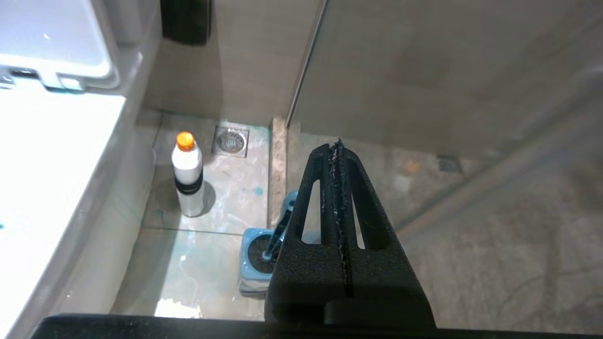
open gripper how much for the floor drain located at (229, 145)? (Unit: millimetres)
94
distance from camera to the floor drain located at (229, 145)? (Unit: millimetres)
893
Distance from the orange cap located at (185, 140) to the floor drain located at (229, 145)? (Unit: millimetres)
328
